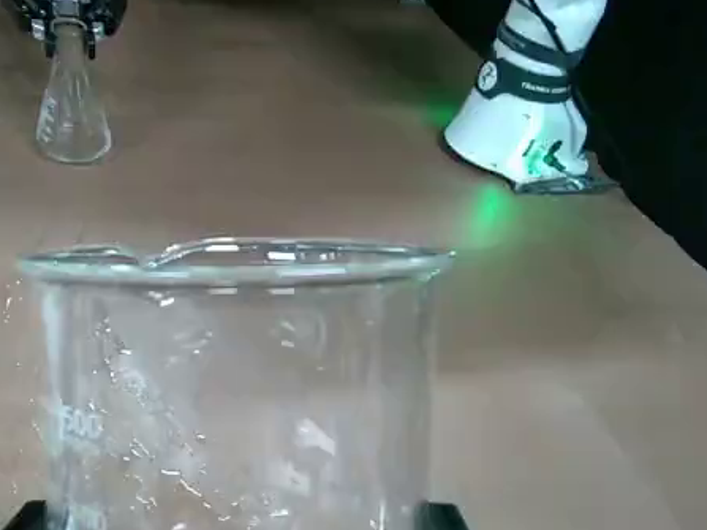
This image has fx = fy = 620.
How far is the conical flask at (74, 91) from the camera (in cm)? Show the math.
Real size ≈ 15.4 cm
Edge pixels: (74, 22), (74, 163)
Apparent size = 163 - 22 = 141 px
Depth = focal length * real size / apparent size = 620 * 15.4 / 141 = 67.7 cm
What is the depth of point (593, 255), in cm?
78.7
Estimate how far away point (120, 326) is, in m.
0.155
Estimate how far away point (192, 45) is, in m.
1.012
